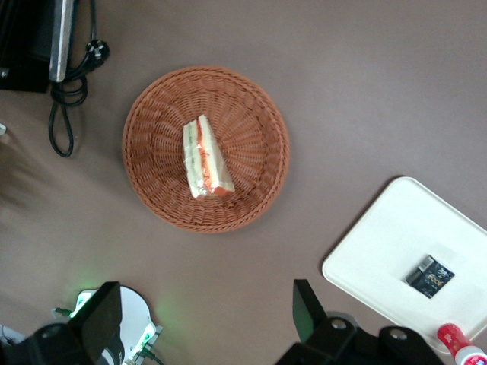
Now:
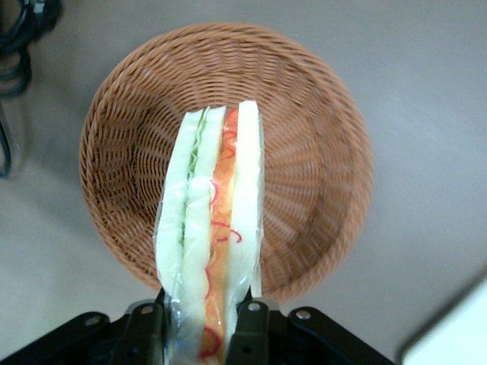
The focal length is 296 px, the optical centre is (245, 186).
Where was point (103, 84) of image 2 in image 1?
[138, 99]
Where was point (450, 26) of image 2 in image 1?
[333, 65]
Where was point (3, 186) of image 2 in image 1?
[66, 162]
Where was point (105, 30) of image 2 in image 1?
[134, 65]
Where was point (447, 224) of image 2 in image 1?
[342, 179]
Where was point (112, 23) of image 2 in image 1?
[138, 61]
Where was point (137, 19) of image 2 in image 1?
[154, 59]
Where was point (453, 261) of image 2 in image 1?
[347, 202]
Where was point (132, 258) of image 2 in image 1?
[153, 202]
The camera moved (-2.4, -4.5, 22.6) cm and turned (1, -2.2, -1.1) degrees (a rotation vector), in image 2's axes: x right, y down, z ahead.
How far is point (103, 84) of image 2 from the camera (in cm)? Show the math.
Match in image 1: (138, 99)
Lens distortion: small
With the camera's turn undone = (138, 99) rotated by (-1, 2.2, 1.1) degrees = (153, 104)
Disparity in x = 153 - 103 = 50 px
Pixels from centre = 153 - 245 = -92 px
Depth = (focal length * move right - pixels from centre * move ahead) / disparity = (296 * (-2.4) - (-92) * 22.6) / 50 = (-710.4 - (-2079.2)) / 50 = 1368.8 / 50 = 27.4 cm
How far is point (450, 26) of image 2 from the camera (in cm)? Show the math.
Match in image 1: (333, 65)
Lens distortion: small
With the camera's turn undone = (333, 65) rotated by (-1, 2.2, 1.1) degrees = (347, 71)
Disparity in x = 347 - 450 = -103 px
Pixels from centre = 347 - 245 = 102 px
Depth = (focal length * move right - pixels from centre * move ahead) / disparity = (296 * (-2.4) - 102 * 22.6) / (-103) = (-710.4 - 2305.2) / (-103) = -3015.6 / (-103) = 29.3 cm
